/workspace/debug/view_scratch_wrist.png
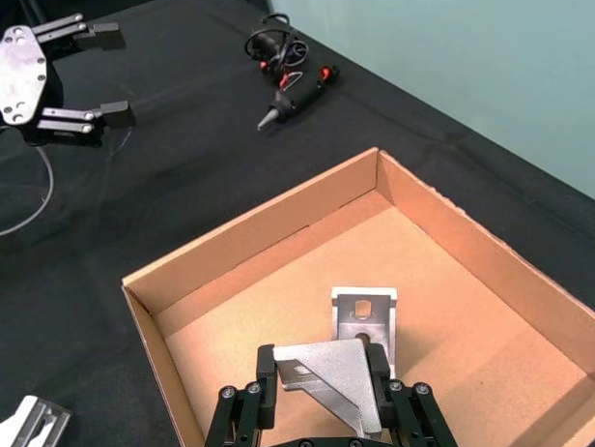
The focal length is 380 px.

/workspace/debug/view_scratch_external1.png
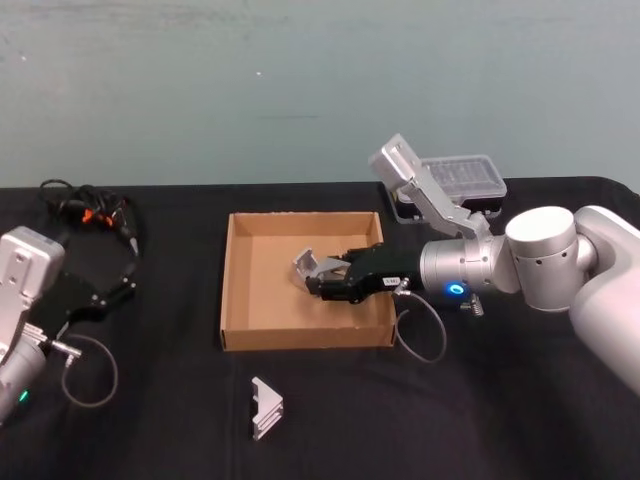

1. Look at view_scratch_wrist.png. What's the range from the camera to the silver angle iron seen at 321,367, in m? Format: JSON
{"estimate_m": 0.146}
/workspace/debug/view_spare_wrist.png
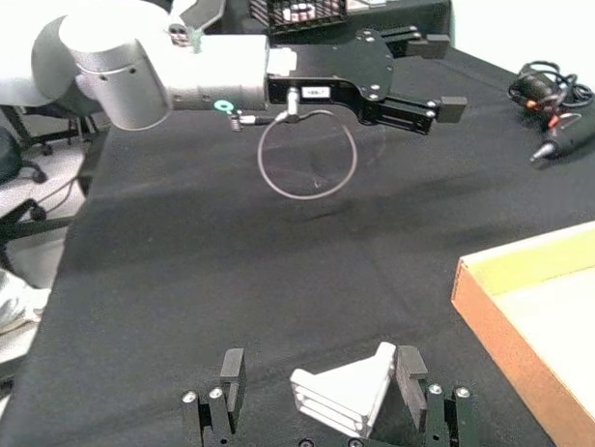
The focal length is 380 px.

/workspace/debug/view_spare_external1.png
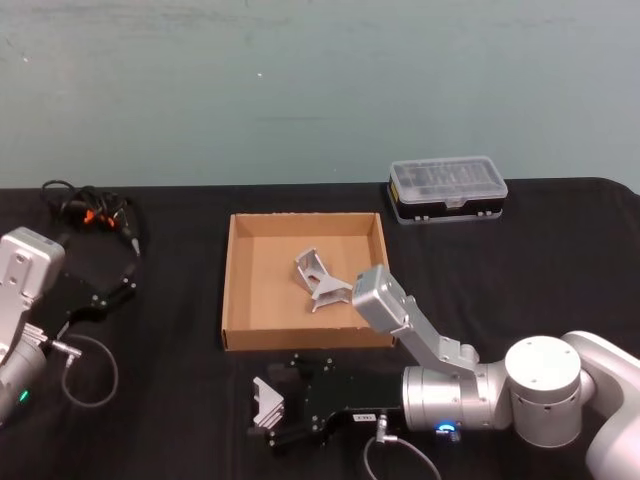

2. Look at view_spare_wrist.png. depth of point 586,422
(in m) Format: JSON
{"estimate_m": 0.156}
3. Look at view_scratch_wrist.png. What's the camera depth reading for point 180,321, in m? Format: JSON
{"estimate_m": 0.251}
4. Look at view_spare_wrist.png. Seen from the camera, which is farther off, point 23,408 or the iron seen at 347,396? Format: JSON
{"estimate": "point 23,408"}
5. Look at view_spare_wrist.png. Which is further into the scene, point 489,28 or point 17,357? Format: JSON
{"estimate": "point 17,357"}
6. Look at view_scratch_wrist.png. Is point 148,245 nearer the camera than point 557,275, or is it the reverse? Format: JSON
{"estimate": "point 557,275"}
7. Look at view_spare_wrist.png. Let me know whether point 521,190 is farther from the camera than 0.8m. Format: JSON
{"estimate": false}
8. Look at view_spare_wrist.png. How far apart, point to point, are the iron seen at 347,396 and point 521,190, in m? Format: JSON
{"estimate_m": 0.265}
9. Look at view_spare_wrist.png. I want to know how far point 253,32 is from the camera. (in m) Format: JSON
{"estimate_m": 0.975}
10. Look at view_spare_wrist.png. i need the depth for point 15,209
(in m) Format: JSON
{"estimate_m": 1.524}
